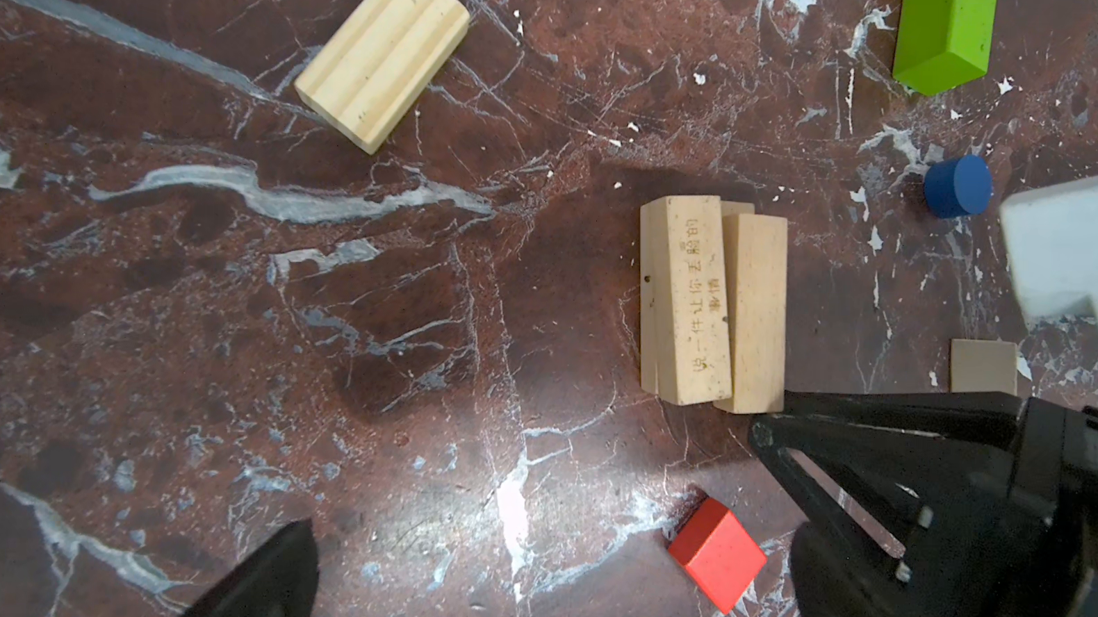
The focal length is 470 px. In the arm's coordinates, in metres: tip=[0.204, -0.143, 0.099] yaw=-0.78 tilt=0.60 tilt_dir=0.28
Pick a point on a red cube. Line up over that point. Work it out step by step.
Red cube: at (716, 549)
Spot straight below the gripper: (476, 437)
Error right in the image ≈ 0.098 m
Error up in the image ≈ -0.049 m
Image right, in the arm's axes = (cos(yaw), sin(yaw)) = (cos(-0.78), sin(-0.78)) = (0.711, -0.703)
Image up, in the arm's axes = (-sin(yaw), cos(yaw)) = (0.703, 0.711)
Move = error right × image right + error up × image up = 0.098 × (0.711, -0.703) + (-0.049) × (0.703, 0.711) = (0.035, -0.104) m
New position = tip + move = (0.204, -0.143) + (0.035, -0.104) = (0.239, -0.247) m
Length of the move = √(0.035² + (-0.104)²) = 0.110 m
Lined up to begin with (within 0.02 m)? 0.110 ≥ 0.02, so no
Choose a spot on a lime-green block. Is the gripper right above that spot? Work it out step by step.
Lime-green block: at (947, 17)
Spot straight below the gripper: (476, 437)
Error right in the image ≈ 0.229 m
Error up in the image ≈ 0.183 m
Image right, in the arm's axes = (cos(yaw), sin(yaw)) = (cos(-0.78), sin(-0.78)) = (0.711, -0.703)
Image up, in the arm's axes = (-sin(yaw), cos(yaw)) = (0.703, 0.711)
Move = error right × image right + error up × image up = 0.229 × (0.711, -0.703) + 0.183 × (0.703, 0.711) = (0.291, -0.031) m
New position = tip + move = (0.204, -0.143) + (0.291, -0.031) = (0.495, -0.174) m
Length of the move = √(0.291² + (-0.031)²) = 0.293 m
Lined up (within 0.02 m)? 0.293 ≥ 0.02, so no
